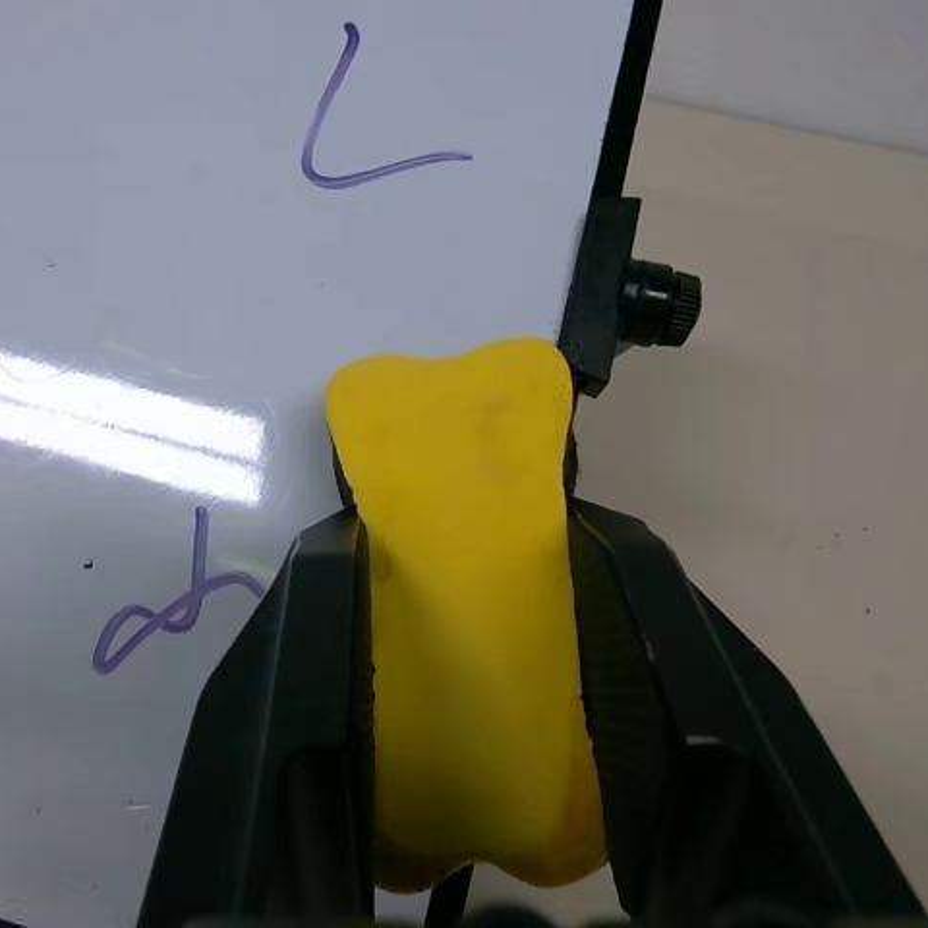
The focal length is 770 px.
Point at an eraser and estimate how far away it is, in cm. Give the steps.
Position in the image: (474, 582)
Opposite edges: (445, 358), (487, 863)
Span in pixels = √((487 - 445)² + (863 - 358)²) = 507 px
Actual span ≈ 6.4 cm
Distance = focal length × actual span / span in pixels = 770 × 6.4 / 507 = 9.7 cm
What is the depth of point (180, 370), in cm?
12.1
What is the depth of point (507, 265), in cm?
13.0
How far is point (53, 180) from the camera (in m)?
0.13
